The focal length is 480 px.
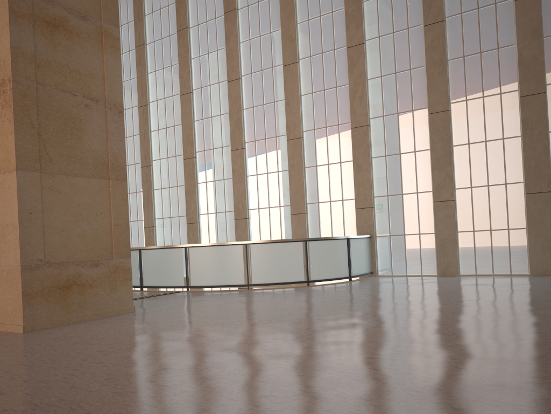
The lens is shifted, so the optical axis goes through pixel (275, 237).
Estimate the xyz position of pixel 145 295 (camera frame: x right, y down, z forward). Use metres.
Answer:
(-4.72, 2.07, 17.21)

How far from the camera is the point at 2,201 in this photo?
417 inches

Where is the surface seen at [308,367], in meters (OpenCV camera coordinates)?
(0.44, 1.70, 6.27)

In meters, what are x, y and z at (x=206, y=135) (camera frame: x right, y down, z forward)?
(-3.66, -5.46, 25.24)

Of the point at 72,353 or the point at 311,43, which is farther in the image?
the point at 311,43

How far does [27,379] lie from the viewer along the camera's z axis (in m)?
6.42

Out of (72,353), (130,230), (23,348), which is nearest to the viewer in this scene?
(72,353)

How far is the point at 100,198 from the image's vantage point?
39.9 ft

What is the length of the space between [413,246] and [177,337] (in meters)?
13.1

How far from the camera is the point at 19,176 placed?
1036 cm

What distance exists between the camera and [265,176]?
2332 cm

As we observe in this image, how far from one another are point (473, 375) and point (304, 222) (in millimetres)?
16678

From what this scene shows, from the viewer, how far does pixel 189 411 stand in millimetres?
4841

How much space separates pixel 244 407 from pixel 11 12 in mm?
10202

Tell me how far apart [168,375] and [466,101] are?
1647 centimetres

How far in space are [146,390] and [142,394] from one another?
5.5 inches

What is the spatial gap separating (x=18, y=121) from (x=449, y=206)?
1491 cm

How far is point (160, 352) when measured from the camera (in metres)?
7.62

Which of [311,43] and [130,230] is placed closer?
[311,43]

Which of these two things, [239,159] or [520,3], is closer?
[520,3]

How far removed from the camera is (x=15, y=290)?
10.4 metres

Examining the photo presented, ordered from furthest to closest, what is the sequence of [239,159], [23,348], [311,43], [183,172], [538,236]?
[183,172]
[239,159]
[311,43]
[538,236]
[23,348]

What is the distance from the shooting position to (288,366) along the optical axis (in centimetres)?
635
